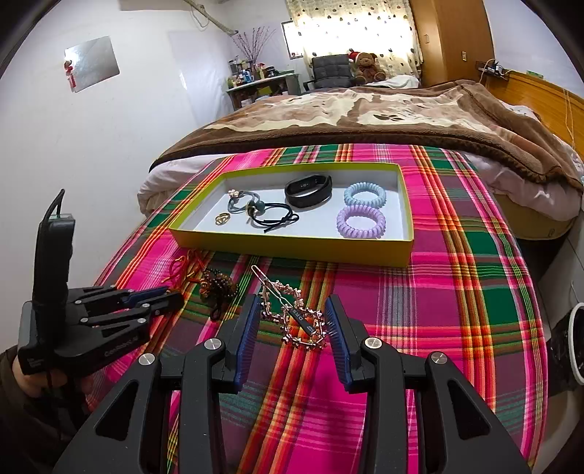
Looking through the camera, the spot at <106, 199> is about 42 inches away.
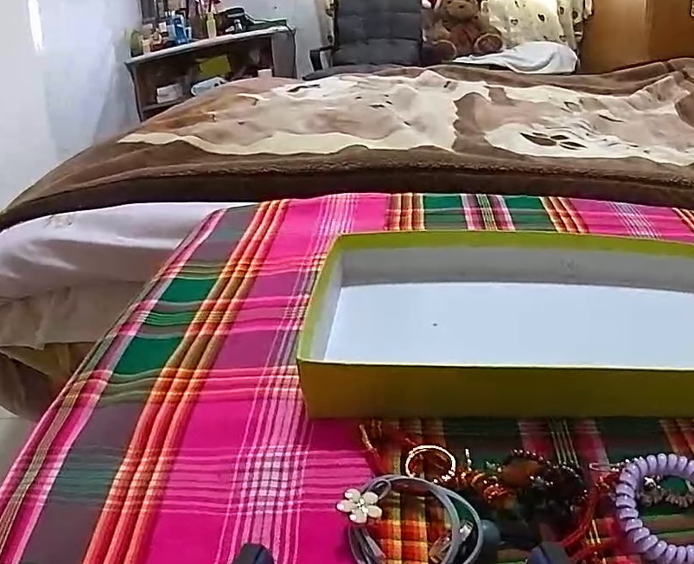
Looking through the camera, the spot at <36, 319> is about 26 inches away.
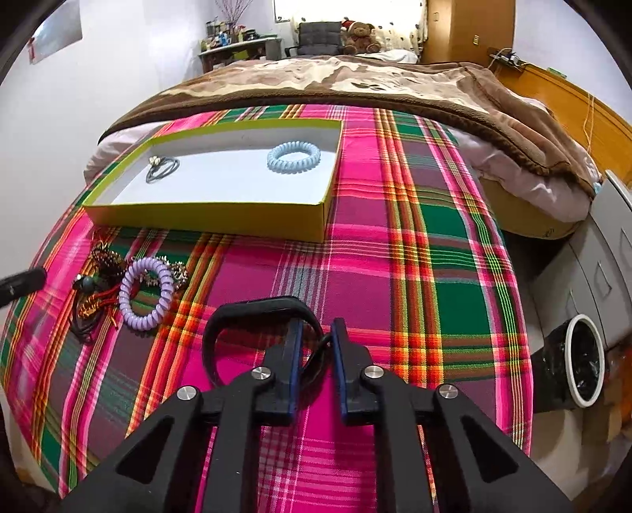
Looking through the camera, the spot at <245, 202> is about 6 inches away.
